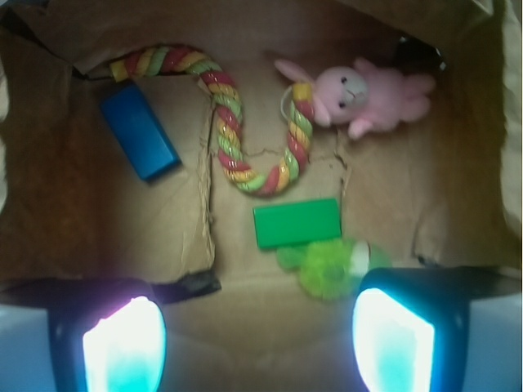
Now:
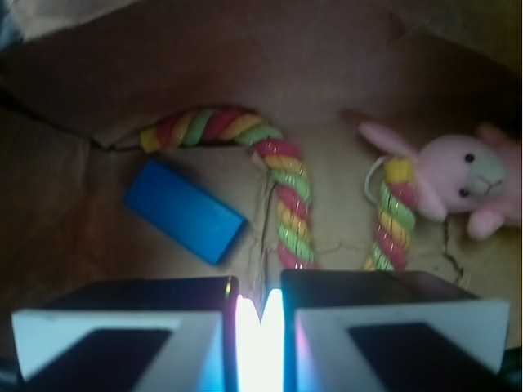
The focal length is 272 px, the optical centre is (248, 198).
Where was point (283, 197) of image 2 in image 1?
[221, 114]
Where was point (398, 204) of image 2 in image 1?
[300, 116]
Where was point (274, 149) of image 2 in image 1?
[215, 79]
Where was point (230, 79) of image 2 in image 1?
[180, 22]
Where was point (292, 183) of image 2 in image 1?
[227, 103]
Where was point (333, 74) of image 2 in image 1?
[257, 21]
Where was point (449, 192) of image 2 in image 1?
[333, 105]
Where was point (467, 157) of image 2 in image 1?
[342, 79]
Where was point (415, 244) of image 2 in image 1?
[316, 149]
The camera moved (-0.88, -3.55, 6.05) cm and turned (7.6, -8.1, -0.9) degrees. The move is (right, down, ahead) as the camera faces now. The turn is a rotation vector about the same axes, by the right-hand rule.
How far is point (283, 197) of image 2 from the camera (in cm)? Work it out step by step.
Match in image 1: (221, 114)
Lens distortion: small
Without the rotation = (221, 114) rotated by (-7.6, 8.1, 0.9) degrees = (261, 152)
Disparity in y = 152 - 197 = -45 px
Pixels from centre = 152 - 198 = -46 px
Depth = (focal length × move down - pixels from centre × move ahead) / disparity = (272 × (-3.55) - (-46) × 6.05) / (-45) = (-965.6 - (-278.3)) / (-45) = -687.3 / (-45) = 15.3 cm
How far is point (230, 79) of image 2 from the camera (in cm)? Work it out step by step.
Match in image 1: (180, 22)
Lens distortion: too large to triangulate
Depth ≈ 13.8 cm
